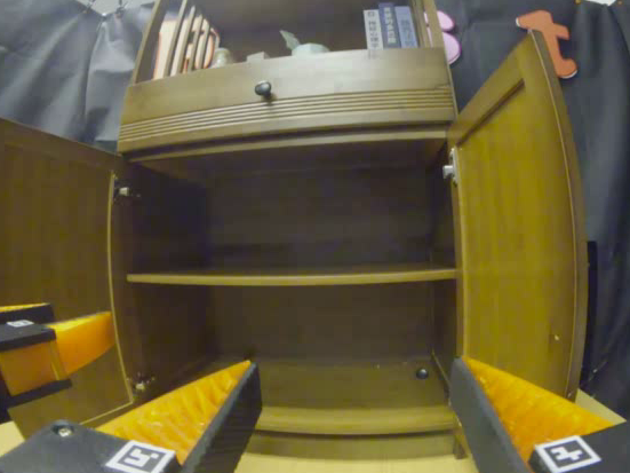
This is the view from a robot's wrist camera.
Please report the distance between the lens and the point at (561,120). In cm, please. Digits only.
20.5
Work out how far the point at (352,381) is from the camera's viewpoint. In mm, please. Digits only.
764
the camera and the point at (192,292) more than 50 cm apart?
yes
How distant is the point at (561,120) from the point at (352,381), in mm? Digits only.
733
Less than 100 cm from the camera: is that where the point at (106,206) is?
yes
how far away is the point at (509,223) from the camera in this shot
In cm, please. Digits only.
32.1
